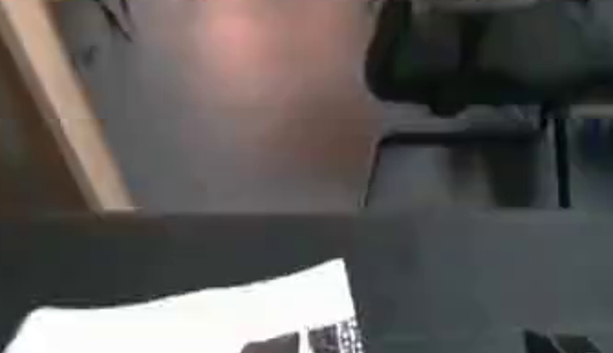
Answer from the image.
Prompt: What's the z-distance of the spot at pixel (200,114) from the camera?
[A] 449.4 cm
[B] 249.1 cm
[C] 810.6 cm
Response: B

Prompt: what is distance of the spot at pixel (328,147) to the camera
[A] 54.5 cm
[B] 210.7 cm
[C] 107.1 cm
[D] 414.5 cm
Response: B

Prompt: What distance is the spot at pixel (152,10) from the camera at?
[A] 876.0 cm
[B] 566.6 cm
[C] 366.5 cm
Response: C

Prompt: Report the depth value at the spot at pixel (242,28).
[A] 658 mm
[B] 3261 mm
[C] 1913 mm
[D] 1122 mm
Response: B

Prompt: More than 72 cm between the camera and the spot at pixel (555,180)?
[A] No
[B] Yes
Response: B

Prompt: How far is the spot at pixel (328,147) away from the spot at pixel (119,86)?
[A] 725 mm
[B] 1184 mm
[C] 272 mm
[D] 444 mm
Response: B

